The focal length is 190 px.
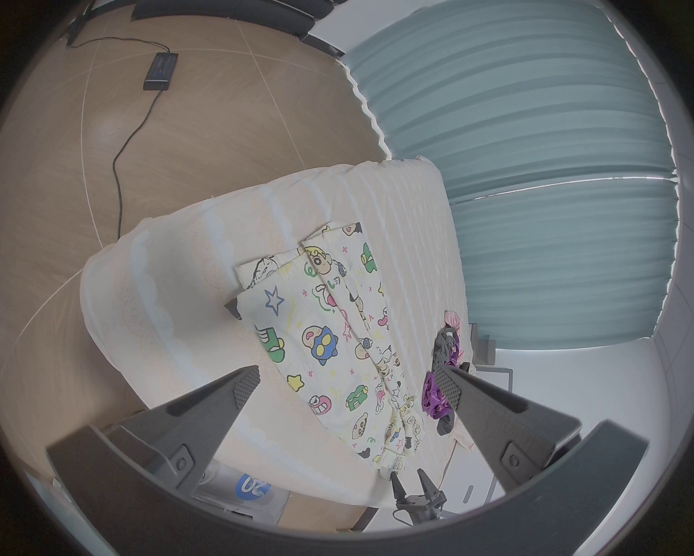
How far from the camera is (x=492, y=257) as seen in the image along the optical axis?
4.467ft

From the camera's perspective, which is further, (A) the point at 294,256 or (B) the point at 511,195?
(B) the point at 511,195

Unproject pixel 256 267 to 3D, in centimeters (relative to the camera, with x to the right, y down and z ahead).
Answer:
(-8.1, -0.9, 16.0)

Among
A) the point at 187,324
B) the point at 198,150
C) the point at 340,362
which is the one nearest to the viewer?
the point at 187,324

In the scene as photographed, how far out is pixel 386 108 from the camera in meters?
1.233

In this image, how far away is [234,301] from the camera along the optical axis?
0.481 feet

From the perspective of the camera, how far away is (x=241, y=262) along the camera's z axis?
0.164m

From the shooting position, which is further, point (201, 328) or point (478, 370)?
point (478, 370)

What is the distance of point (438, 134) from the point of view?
115.1 centimetres

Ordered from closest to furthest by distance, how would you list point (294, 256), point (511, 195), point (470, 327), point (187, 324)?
point (187, 324) < point (294, 256) < point (511, 195) < point (470, 327)

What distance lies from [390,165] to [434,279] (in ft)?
1.366

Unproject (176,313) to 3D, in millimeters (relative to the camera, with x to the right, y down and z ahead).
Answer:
(-131, 28, 113)

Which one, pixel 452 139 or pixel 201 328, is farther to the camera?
pixel 452 139

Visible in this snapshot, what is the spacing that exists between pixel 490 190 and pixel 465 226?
35.8cm

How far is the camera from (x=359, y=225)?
0.898ft

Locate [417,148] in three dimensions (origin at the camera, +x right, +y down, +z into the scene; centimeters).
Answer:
(58.1, -106.3, 130.1)

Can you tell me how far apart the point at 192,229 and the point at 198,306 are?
69 millimetres

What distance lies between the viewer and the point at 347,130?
106.6 cm

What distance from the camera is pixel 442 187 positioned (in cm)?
103.4

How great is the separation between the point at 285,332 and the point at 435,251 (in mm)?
675

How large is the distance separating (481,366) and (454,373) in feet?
7.577

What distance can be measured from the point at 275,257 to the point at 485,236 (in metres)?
1.698

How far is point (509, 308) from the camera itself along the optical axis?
4.864ft
